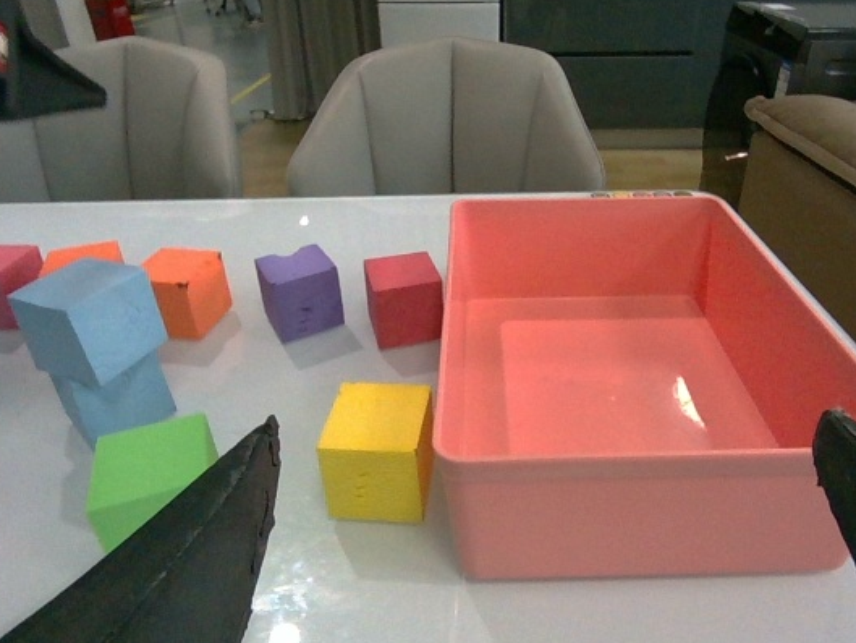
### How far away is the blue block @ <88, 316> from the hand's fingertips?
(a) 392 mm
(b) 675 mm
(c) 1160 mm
(a) 392 mm

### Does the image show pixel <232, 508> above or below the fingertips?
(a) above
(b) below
(b) below

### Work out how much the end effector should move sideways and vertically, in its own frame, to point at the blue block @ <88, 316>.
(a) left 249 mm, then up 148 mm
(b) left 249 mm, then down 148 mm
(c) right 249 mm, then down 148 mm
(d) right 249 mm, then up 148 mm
(b) left 249 mm, then down 148 mm

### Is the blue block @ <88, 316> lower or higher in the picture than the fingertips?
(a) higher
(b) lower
(a) higher

